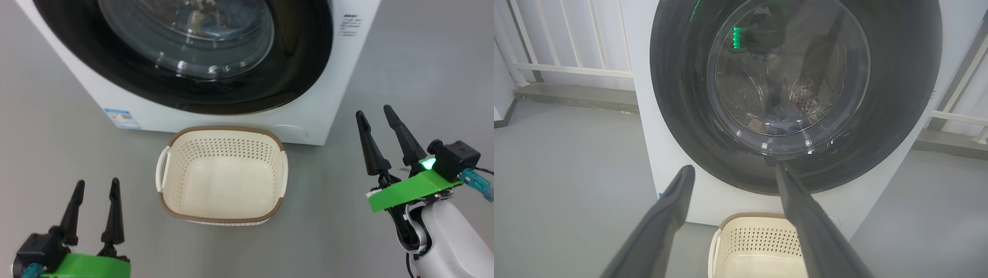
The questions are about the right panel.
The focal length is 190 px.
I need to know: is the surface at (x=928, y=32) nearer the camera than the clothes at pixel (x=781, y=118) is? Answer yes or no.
Yes.

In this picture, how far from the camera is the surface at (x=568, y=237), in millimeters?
Depth: 534 mm.

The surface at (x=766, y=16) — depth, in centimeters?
30.9 cm.

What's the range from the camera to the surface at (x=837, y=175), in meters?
0.401 m or so.

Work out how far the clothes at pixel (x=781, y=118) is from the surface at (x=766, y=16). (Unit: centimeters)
19.3 cm

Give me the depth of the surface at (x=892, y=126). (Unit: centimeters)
About 34.3 cm from the camera.

